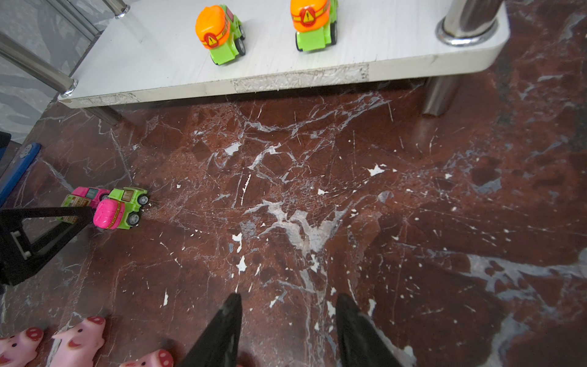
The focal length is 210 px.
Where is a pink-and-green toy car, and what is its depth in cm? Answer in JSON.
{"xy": [119, 208], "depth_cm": 23.0}
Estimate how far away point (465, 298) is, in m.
0.131
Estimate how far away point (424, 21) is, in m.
0.141
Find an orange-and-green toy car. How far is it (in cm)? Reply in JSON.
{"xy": [219, 26], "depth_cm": 16.4}
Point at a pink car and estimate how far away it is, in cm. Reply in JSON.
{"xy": [94, 194], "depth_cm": 26.5}
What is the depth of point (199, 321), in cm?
18.0
